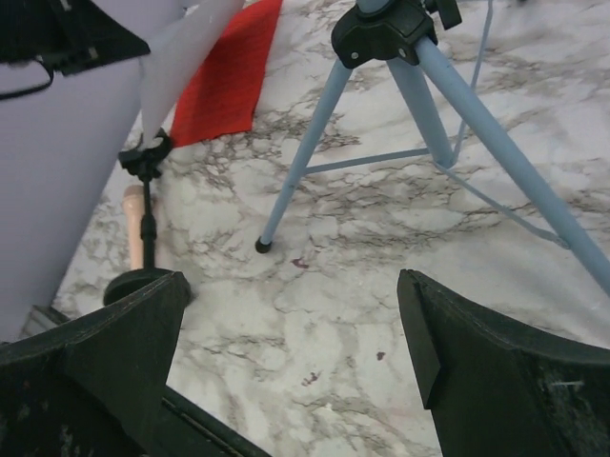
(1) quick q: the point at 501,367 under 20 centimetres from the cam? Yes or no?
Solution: Yes.
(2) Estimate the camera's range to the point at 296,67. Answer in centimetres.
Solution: 58.6 centimetres.
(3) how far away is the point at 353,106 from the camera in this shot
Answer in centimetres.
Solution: 50.1 centimetres.
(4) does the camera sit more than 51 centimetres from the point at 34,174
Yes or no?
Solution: Yes.
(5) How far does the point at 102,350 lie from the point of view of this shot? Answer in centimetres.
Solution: 8.7 centimetres.
